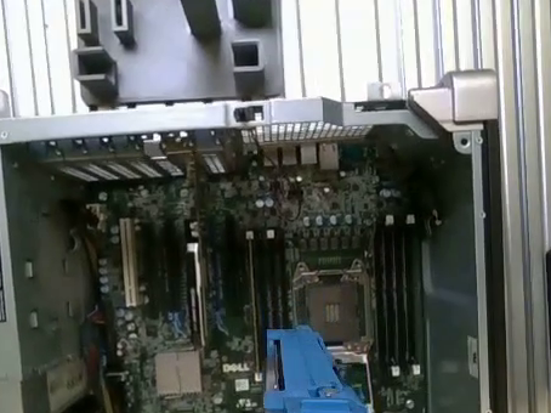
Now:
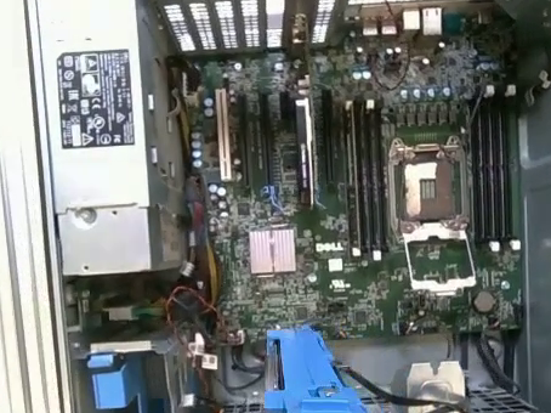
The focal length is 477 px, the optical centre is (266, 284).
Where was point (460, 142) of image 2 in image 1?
[364, 266]
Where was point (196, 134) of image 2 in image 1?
[103, 260]
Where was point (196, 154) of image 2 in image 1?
[103, 280]
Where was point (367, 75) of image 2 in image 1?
[269, 203]
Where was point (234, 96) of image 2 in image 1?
[139, 224]
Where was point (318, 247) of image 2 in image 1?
[225, 367]
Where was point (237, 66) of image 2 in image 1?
[143, 192]
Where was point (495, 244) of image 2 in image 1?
[396, 369]
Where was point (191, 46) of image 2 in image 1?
[94, 179]
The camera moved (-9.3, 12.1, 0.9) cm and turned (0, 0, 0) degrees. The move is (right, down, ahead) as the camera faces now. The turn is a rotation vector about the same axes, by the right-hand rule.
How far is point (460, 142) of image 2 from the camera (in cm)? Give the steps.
Match in image 1: (364, 266)
Lens distortion: small
Corrected for the turn = (364, 266) rotated by (0, 0, 0) degrees = (364, 266)
Parallax in y = 266 - 142 = 124 px
Pixels from centre = 266 - 284 = -18 px
Depth = (focal length * move down - pixels from centre * move ahead) / parallax = (477 * 12.1 - (-18) * 0.9) / 124 = (5771.7 - (-16.2)) / 124 = 5787.9 / 124 = 46.7 cm
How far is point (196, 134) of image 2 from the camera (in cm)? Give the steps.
Match in image 1: (103, 260)
Lens distortion: small
Corrected for the turn = (103, 260) rotated by (0, 0, 0) degrees = (103, 260)
Parallax in y = 260 - 134 = 126 px
Pixels from centre = 260 - 284 = -24 px
Depth = (focal length * move down - pixels from centre * move ahead) / parallax = (477 * 12.1 - (-24) * 0.9) / 126 = (5771.7 - (-21.6)) / 126 = 5793.3 / 126 = 46.0 cm
